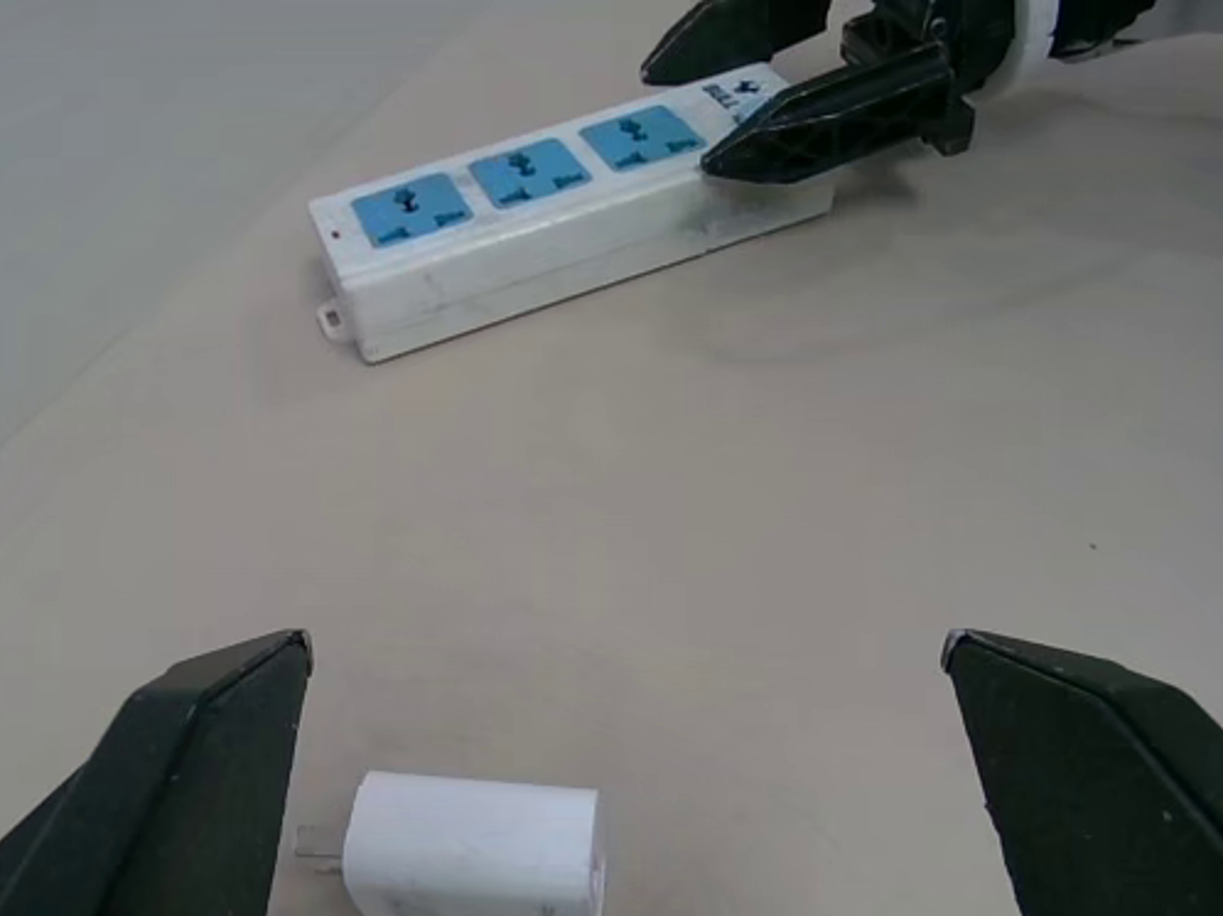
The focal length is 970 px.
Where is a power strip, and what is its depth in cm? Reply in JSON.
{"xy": [448, 246], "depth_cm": 29.6}
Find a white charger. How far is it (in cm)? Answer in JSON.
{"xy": [443, 858], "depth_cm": 17.9}
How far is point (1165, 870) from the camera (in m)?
0.068
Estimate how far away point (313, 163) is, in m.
0.387
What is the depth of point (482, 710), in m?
0.232
